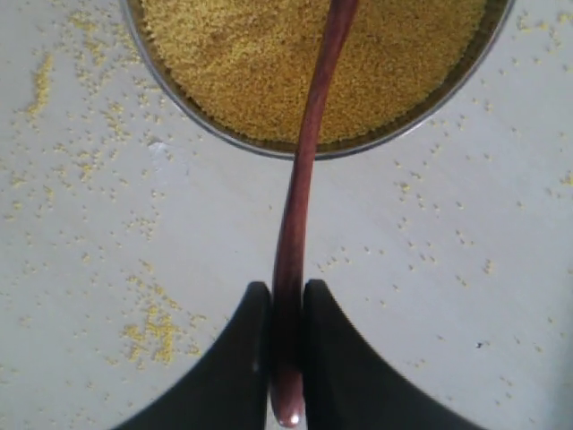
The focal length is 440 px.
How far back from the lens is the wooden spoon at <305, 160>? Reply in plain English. The range from the camera to the wooden spoon at <305, 160> is 4.9 inches.
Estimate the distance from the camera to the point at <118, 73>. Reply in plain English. The depth of the point at <118, 73> is 9.4 inches.
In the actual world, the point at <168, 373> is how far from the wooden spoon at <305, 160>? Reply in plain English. Measured in 3D, the distance from the point at <168, 373> to the wooden spoon at <305, 160> is 7.6 inches.
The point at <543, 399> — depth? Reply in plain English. The point at <543, 399> sits 8.7 inches from the camera.
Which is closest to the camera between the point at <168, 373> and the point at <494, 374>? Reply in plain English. Out of the point at <168, 373> and the point at <494, 374>, closest to the camera is the point at <494, 374>.
